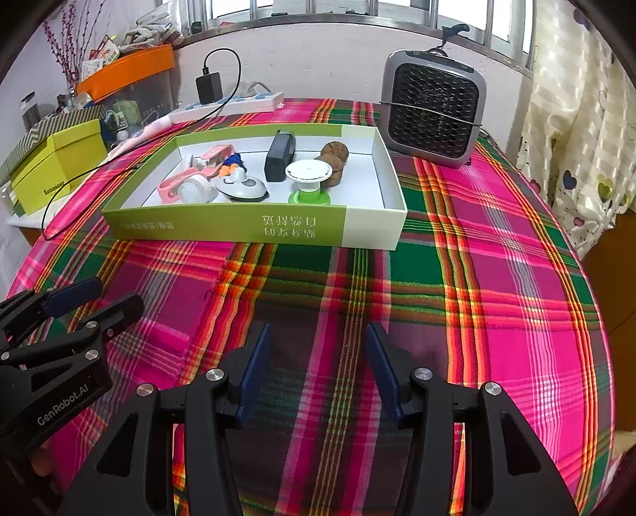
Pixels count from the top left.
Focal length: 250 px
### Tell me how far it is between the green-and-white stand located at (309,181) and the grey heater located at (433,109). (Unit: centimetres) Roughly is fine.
Best guess: 17 cm.

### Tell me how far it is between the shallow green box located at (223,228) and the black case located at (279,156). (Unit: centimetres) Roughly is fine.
Best guess: 9 cm.

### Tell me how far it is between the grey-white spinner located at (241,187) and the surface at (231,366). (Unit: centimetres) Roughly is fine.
Best guess: 14 cm.

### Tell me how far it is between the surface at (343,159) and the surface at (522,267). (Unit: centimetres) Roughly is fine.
Best guess: 19 cm.

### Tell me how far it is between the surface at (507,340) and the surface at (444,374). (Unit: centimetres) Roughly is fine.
Best guess: 6 cm.

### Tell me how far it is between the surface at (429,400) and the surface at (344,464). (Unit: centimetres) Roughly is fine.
Best guess: 6 cm.

